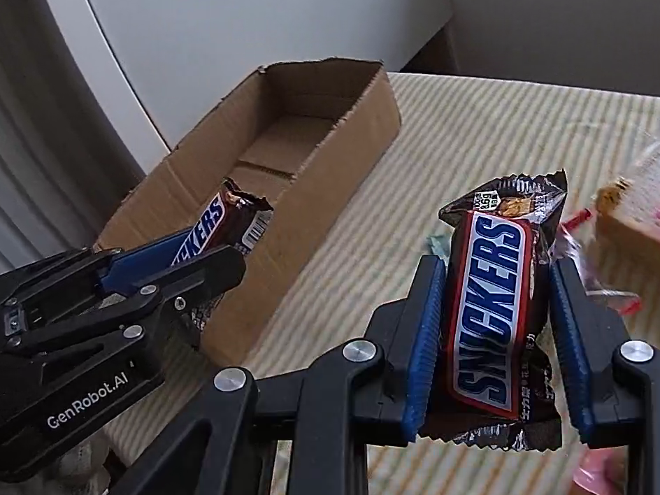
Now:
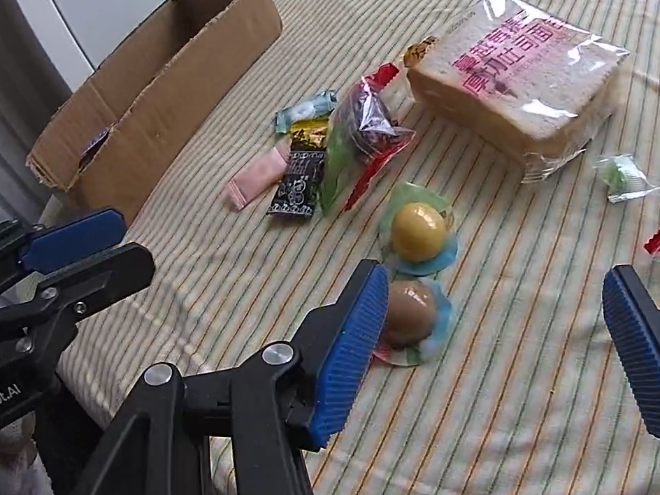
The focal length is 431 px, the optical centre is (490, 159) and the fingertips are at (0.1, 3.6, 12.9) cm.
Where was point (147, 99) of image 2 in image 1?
[275, 219]
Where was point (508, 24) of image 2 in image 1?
out of view
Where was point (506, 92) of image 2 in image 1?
out of view
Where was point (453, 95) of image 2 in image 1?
[653, 246]
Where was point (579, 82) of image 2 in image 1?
out of view
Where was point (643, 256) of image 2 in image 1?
out of view
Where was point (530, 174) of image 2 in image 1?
out of view
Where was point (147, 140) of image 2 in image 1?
[271, 263]
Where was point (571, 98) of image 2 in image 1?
out of view
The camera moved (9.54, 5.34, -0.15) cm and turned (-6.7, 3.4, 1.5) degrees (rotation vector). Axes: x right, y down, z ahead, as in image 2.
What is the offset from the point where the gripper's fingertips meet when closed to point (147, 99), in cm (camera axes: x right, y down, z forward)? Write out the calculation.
Match in image 1: (275, 219)
Lens distortion: too large to triangulate
Depth by eye ≈ 22.4 cm
Right of the camera ≈ -23.7 cm
Down from the camera ≈ -4.1 cm
Offset = (right, down, depth) - fingertips = (-23.7, -4.1, 22.4) - (0.1, 3.6, 12.9) = (-23.8, -7.7, 9.5) cm
Between the fingers? no
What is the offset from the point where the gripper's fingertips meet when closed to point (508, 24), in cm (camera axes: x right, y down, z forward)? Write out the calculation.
Match in image 1: out of view, so can't triangulate
Depth by eye ≈ 23.8 cm
Right of the camera ≈ 1.0 cm
Down from the camera ≈ -7.7 cm
Offset = (right, down, depth) - fingertips = (1.0, -7.7, 23.8) - (0.1, 3.6, 12.9) = (0.9, -11.3, 10.9) cm
Between the fingers? no
